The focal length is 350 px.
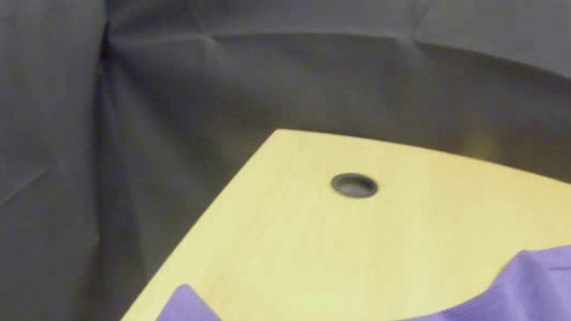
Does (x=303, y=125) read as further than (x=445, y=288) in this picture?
Yes

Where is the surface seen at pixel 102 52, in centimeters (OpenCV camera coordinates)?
(-40.3, -31.7, 69.3)

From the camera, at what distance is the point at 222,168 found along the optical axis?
71.7cm

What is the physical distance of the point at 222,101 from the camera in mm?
649

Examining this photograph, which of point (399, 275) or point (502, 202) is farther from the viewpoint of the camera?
point (502, 202)

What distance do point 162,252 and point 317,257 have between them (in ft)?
2.347

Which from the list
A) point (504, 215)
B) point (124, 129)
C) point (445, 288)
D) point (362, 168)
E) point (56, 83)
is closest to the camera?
point (445, 288)

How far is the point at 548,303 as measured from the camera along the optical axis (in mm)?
201

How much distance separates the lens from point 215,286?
26.9 cm

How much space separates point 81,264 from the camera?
65.7 centimetres

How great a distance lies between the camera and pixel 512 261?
0.919 feet

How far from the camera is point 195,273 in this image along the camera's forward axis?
0.285m

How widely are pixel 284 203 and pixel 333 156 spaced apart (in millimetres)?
156

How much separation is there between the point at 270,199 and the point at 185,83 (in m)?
0.389

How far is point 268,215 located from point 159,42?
1.632 ft

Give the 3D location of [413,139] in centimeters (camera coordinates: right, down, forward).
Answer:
(20.6, -4.8, 54.2)

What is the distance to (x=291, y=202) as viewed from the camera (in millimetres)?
396

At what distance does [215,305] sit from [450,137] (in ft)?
1.488

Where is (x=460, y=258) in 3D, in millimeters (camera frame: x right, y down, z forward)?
(174, 98, 297)

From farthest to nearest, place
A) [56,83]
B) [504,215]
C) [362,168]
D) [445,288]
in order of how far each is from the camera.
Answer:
[56,83] > [362,168] > [504,215] > [445,288]

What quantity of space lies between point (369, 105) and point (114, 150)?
579 mm

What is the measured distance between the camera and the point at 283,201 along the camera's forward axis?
0.399 m

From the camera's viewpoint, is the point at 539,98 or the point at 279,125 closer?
the point at 539,98
